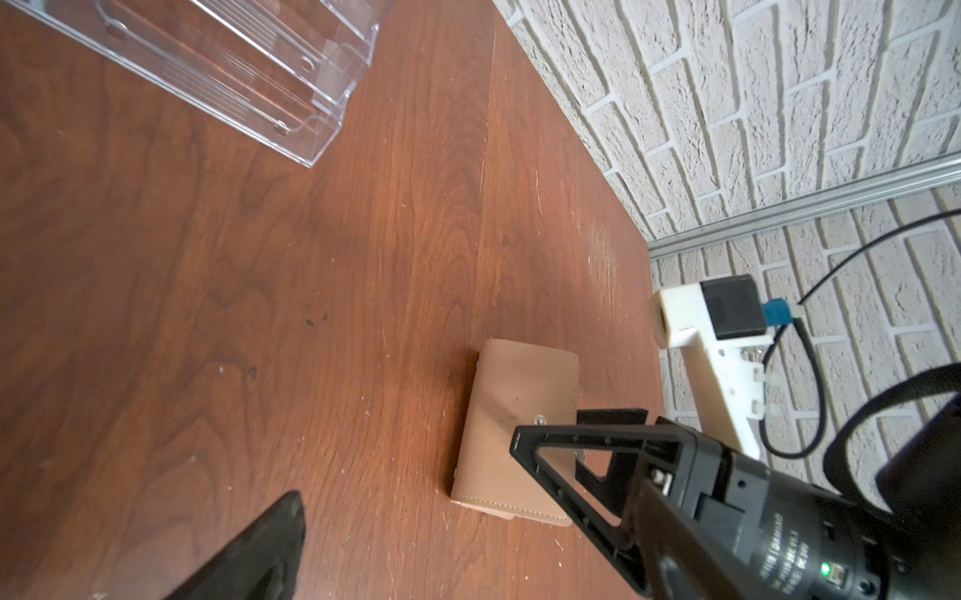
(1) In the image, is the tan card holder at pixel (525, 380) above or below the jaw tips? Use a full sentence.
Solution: In the image, the tan card holder at pixel (525, 380) is above the jaw tips.
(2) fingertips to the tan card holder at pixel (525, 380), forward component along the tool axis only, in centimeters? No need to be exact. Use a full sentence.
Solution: Ignoring sideways offset, the tan card holder at pixel (525, 380) is ahead of the fingertips along the gripper's pointing direction by 13 cm.
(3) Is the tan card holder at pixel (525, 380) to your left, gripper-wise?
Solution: No.
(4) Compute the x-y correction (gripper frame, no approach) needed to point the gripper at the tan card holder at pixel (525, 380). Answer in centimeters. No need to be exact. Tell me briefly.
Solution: Shift 4 cm to the right and 6 cm down.
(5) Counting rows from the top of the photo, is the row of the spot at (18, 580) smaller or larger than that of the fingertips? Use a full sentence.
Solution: The row number is larger for the spot at (18, 580).
